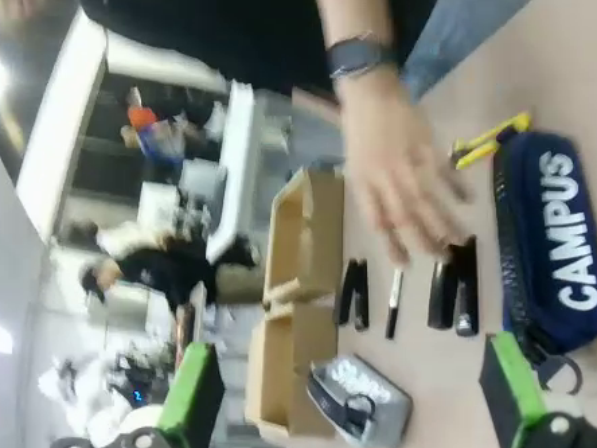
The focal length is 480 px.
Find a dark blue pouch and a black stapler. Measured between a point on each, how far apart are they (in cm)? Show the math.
Dark blue pouch: at (558, 307), depth ≈ 35.9 cm
Black stapler: at (453, 296), depth ≈ 53.0 cm
Gap in the image plane ≈ 4.7 cm
Depth gap = 53.0 − 35.9 = 17.1 cm
Total distance = √(gap in the image plane² + depth gap²) = √(4.7² + 17.1²) = 17.7 cm
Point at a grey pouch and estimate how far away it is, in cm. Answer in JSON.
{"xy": [365, 406], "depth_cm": 58.8}
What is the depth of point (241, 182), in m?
2.12
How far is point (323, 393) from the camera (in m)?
0.67
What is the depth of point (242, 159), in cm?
216.6
